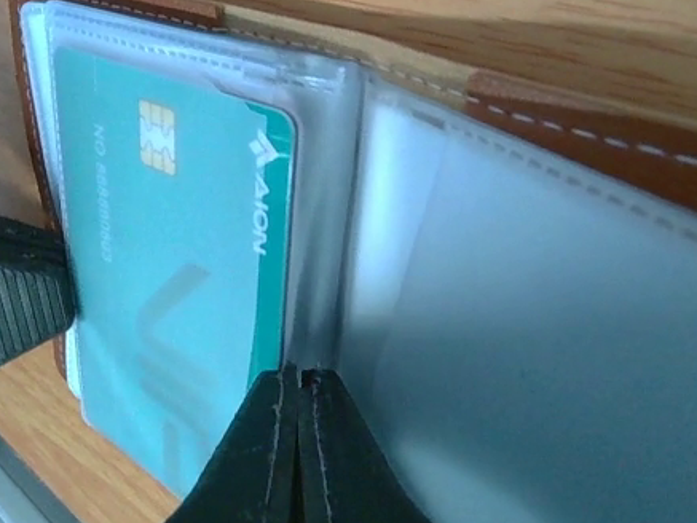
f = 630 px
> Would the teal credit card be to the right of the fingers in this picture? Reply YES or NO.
NO
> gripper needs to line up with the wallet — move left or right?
right
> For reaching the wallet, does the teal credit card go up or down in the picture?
down
